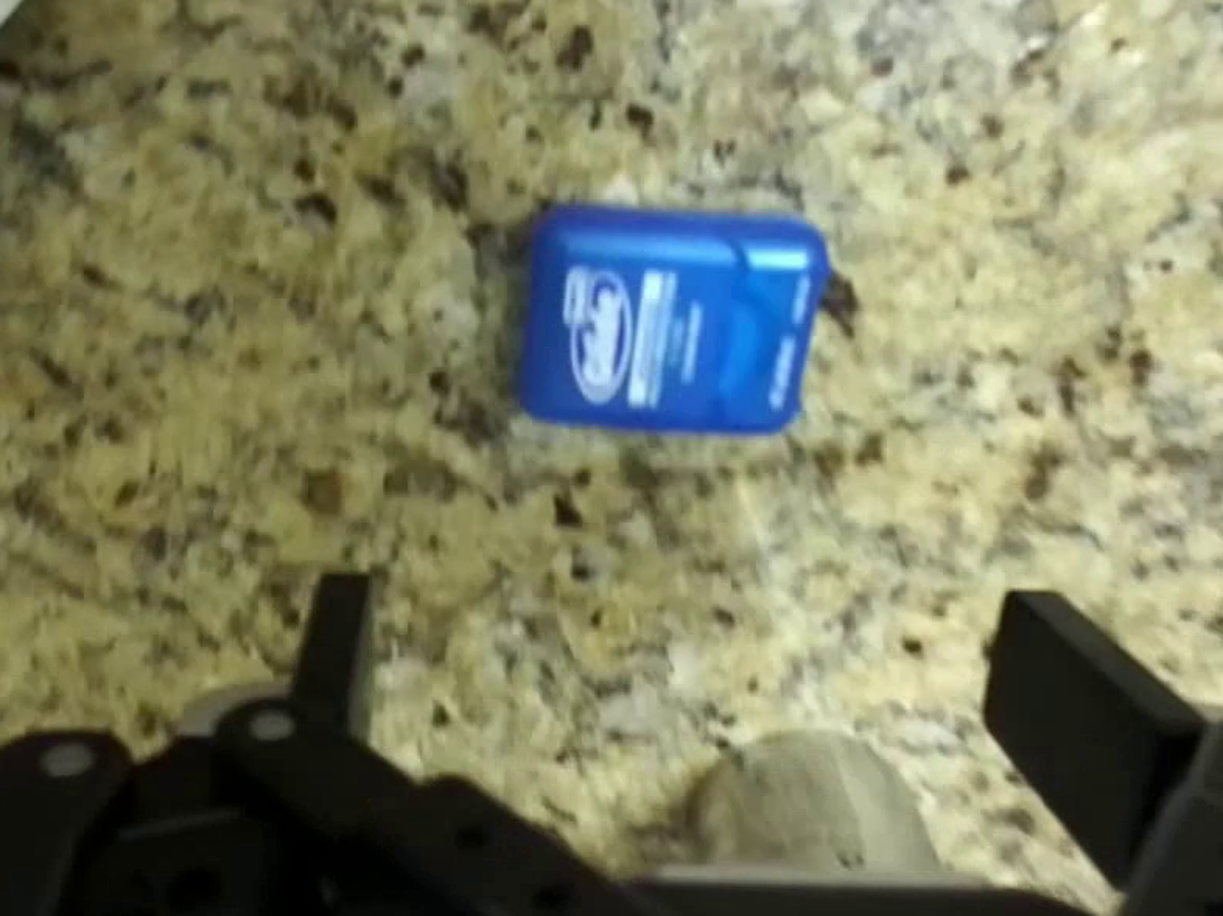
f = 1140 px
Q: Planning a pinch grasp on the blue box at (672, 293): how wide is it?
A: 4.6 centimetres
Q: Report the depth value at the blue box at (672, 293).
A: 18.1 centimetres
